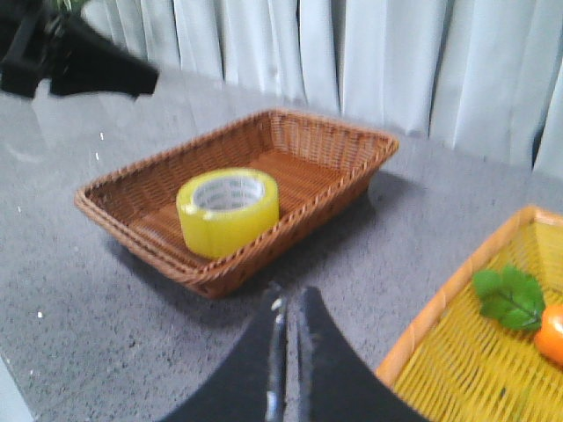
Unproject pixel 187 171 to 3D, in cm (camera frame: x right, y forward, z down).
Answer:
(-13.0, 57.8, -4.0)

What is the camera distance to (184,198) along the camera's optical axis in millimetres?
462

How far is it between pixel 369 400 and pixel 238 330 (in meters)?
0.339

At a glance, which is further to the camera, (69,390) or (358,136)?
(358,136)

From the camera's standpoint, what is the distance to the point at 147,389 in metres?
0.342

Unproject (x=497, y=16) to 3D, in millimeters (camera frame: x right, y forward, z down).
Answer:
(260, 531, -227)

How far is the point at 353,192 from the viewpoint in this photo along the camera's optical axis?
0.512 metres

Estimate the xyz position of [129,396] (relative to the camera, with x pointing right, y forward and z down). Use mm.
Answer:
(-121, 338, 152)

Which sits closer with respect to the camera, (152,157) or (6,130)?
(152,157)

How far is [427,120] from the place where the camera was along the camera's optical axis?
0.697m

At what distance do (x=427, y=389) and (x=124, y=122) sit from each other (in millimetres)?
754

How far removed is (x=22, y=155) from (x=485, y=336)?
759 millimetres

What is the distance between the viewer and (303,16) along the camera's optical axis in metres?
0.763

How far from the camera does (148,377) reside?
1.153ft

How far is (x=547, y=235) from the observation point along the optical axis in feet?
1.303

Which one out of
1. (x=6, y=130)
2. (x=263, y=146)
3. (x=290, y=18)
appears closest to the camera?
(x=263, y=146)

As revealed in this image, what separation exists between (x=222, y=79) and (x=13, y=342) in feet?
2.600

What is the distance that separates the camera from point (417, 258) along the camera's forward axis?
45.9 cm

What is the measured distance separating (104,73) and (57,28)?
0.039 m

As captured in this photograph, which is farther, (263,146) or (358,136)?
(263,146)

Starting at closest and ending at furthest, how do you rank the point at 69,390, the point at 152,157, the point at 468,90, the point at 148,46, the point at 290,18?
the point at 69,390 < the point at 152,157 < the point at 468,90 < the point at 290,18 < the point at 148,46

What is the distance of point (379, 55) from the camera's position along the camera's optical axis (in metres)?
0.693

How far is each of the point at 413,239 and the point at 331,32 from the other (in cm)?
42.5
